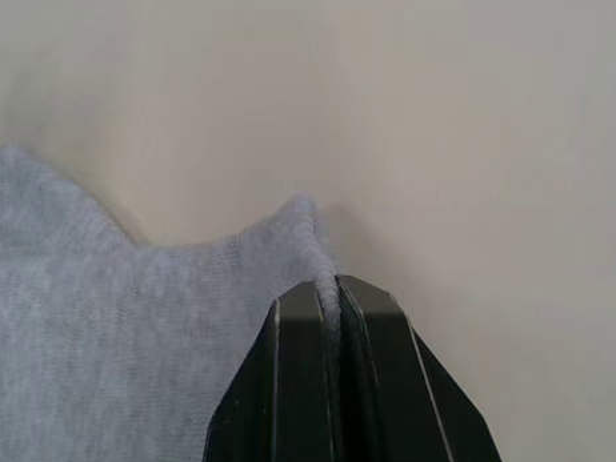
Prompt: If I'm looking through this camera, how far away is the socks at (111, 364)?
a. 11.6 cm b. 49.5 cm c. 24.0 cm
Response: a

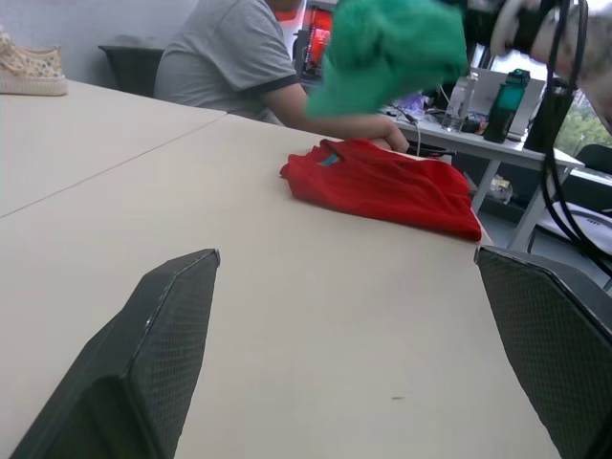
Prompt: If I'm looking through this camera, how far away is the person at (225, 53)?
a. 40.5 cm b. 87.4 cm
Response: b

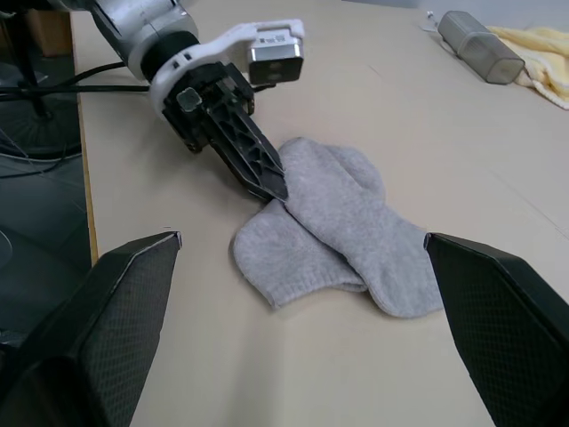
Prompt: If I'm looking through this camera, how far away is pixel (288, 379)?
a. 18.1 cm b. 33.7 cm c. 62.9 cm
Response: a

